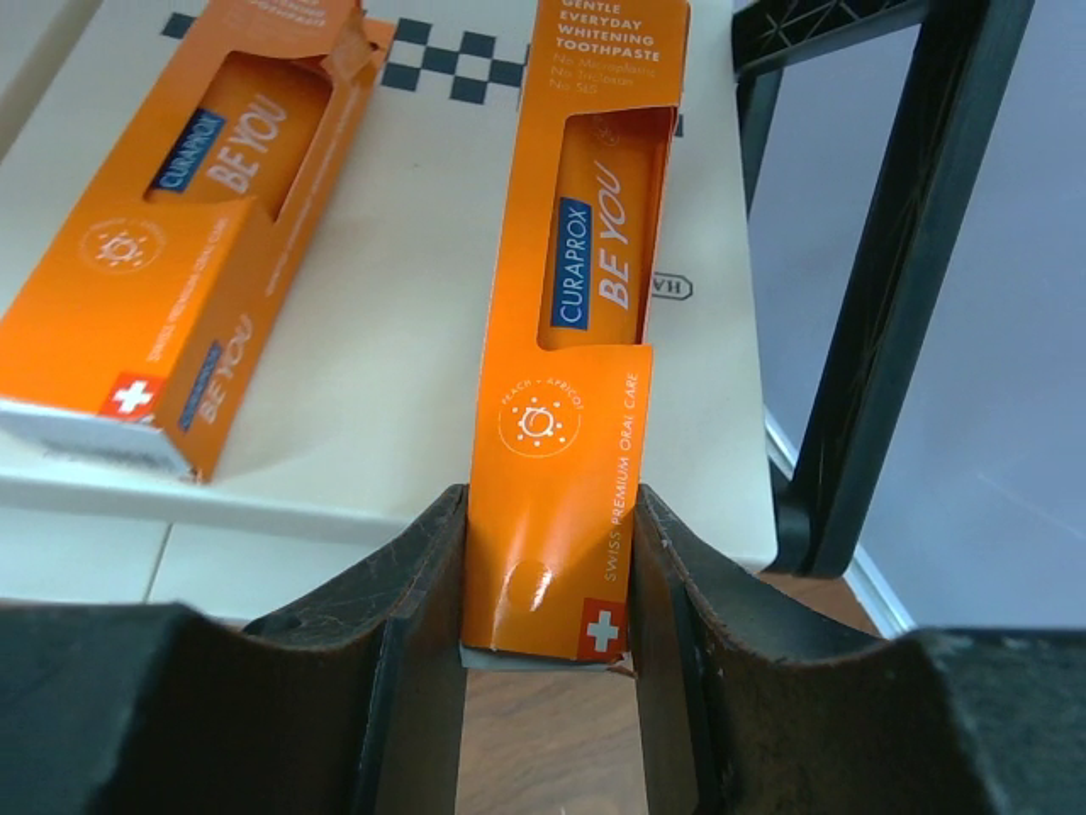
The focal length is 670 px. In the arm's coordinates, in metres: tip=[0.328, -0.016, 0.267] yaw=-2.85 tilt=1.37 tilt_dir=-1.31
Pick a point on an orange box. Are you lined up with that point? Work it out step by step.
Orange box: at (567, 364)
Going straight down, the gripper lands at: (550, 498)
Gap right in the image: about -0.001 m
Gap up in the image: about 0.017 m
Image right, in the arm's axes = (cos(yaw), sin(yaw)) = (cos(-2.85), sin(-2.85)) = (-0.958, -0.287)
Image up, in the arm's axes = (-sin(yaw), cos(yaw)) = (0.287, -0.958)
Move = gap right * image right + gap up * image up = -0.001 * (-0.958, -0.287) + 0.017 * (0.287, -0.958) = (0.006, -0.016) m
Target = tip + move = (0.328, -0.016) + (0.006, -0.016) = (0.334, -0.032) m
Length of the move = sqrt(0.006^2 + (-0.016)^2) = 0.017 m
Lined up (within 0.02 m)? 0.017 < 0.02, so yes
